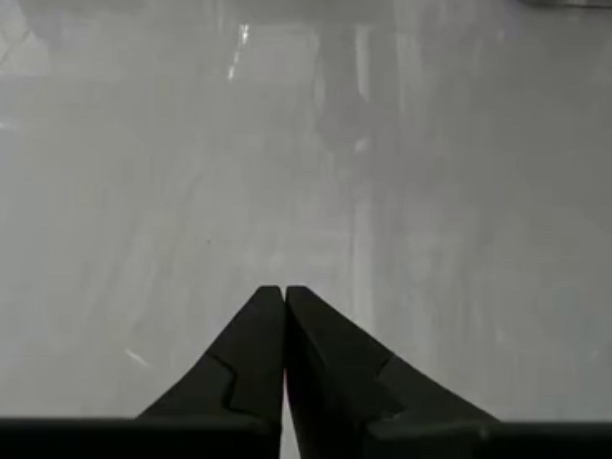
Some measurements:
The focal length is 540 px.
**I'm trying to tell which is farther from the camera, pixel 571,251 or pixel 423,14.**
pixel 423,14

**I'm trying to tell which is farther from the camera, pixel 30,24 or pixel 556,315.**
pixel 30,24

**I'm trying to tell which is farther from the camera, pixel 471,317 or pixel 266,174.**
pixel 266,174

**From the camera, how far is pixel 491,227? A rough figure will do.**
about 0.31 m

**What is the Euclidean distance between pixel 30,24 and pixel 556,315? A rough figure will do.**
about 0.43 m

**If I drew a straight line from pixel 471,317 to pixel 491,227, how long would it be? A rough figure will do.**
about 0.06 m

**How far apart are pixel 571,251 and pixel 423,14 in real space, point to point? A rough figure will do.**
about 0.22 m

